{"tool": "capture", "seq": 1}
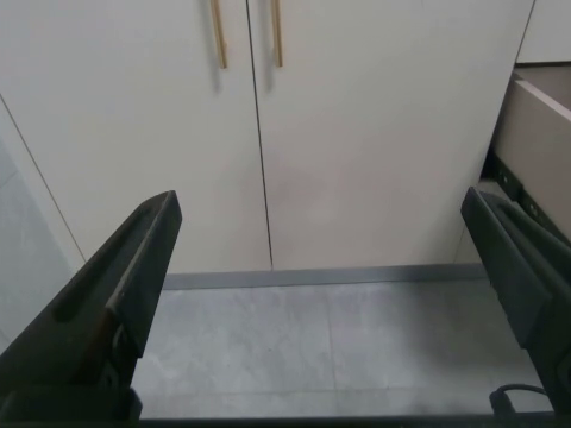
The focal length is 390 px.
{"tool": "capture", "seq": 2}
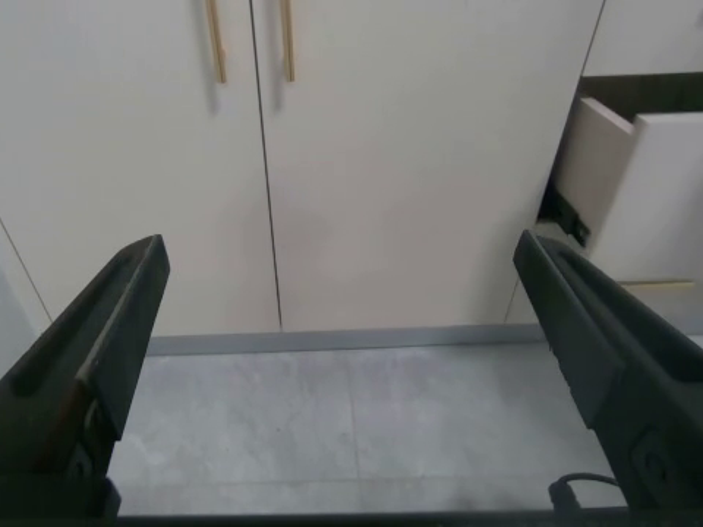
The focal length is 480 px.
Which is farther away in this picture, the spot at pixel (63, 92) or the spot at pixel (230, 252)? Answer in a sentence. Of the spot at pixel (63, 92) and the spot at pixel (230, 252), the camera is farther from the spot at pixel (230, 252).
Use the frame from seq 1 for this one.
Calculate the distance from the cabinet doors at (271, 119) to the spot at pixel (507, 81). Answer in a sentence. The segment joining the cabinet doors at (271, 119) and the spot at pixel (507, 81) has a length of 392 mm.
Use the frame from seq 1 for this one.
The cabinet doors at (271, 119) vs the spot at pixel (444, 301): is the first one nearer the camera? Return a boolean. true
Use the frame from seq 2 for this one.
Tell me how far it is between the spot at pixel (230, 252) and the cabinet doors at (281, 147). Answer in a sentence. The Euclidean distance from the spot at pixel (230, 252) to the cabinet doors at (281, 147) measures 199 mm.
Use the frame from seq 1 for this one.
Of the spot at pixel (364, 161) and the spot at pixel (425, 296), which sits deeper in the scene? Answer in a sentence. Measured from the camera, the farther of the spot at pixel (364, 161) and the spot at pixel (425, 296) is the spot at pixel (425, 296).
